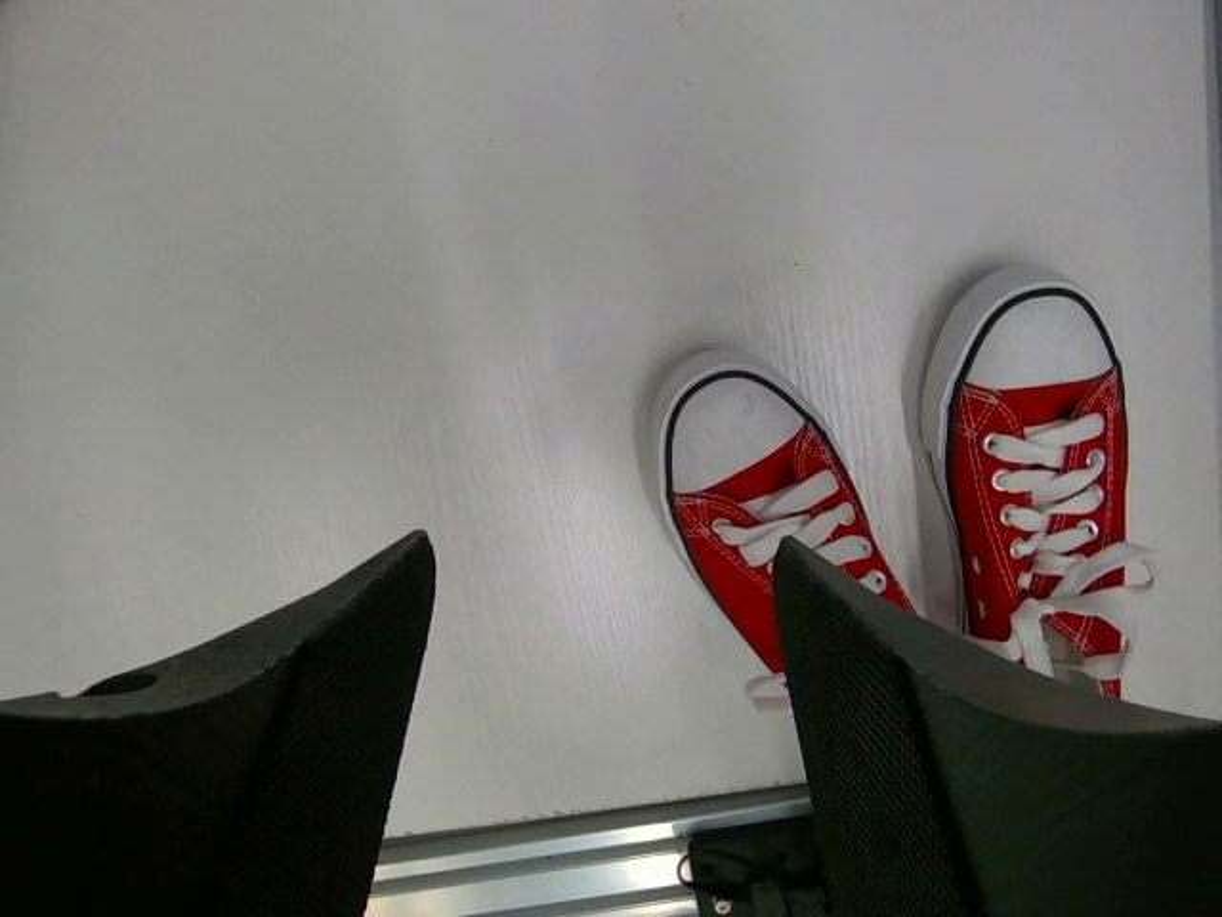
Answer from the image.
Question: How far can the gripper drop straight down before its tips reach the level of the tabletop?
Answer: 22.6 cm

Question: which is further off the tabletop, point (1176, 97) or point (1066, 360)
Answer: Point (1066, 360)

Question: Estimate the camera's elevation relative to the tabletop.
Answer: 37.1 cm

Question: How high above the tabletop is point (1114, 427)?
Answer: 4.0 cm

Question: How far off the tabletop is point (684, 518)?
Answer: 3.3 cm

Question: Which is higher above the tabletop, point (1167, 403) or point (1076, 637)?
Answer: Point (1076, 637)

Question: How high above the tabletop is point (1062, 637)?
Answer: 5.2 cm

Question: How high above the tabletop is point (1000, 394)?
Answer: 4.4 cm

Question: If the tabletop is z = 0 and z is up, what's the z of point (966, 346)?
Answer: 3.7 cm

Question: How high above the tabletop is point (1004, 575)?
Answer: 5.4 cm

